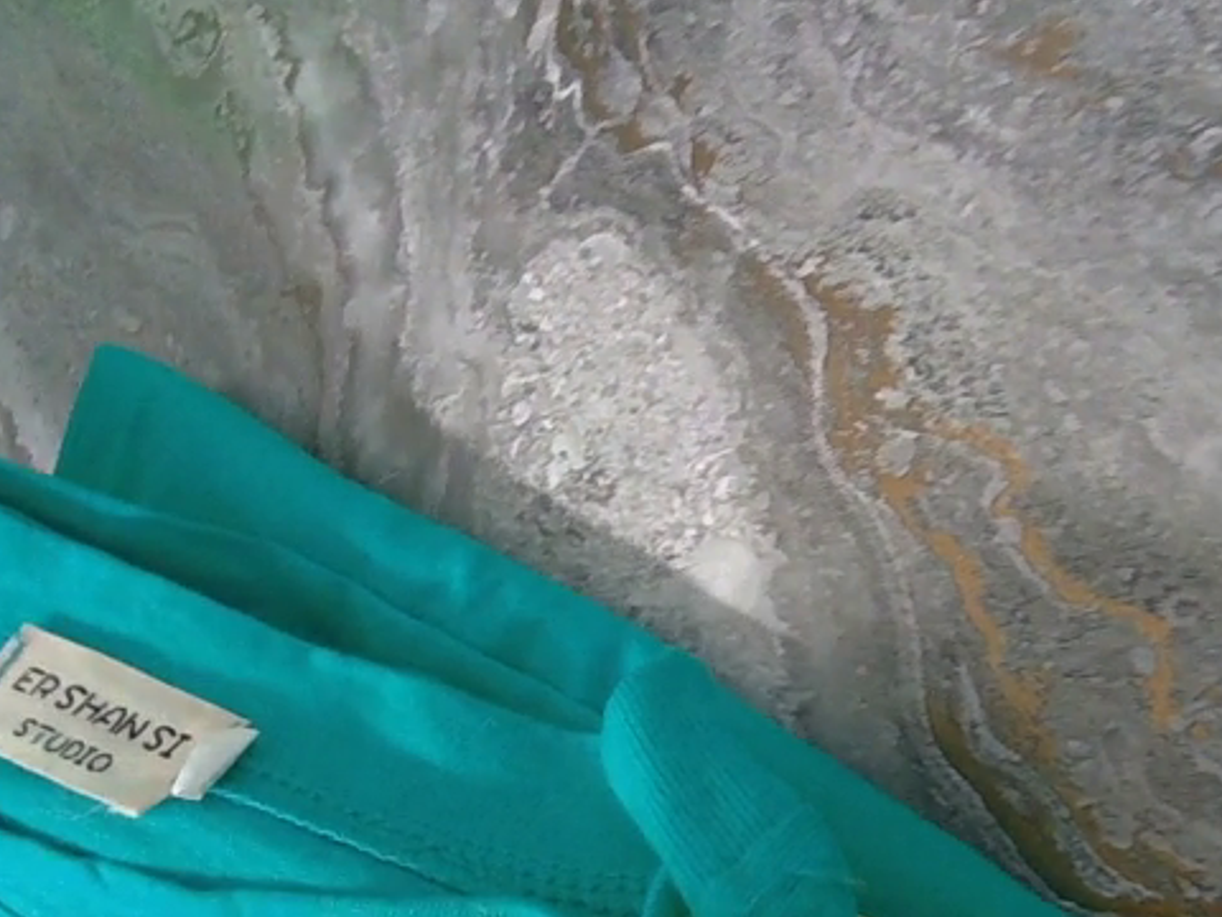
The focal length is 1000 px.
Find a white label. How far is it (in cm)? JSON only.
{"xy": [95, 722], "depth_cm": 11.9}
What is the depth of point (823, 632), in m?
0.123
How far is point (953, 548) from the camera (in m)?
0.115
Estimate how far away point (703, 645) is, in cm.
13.2
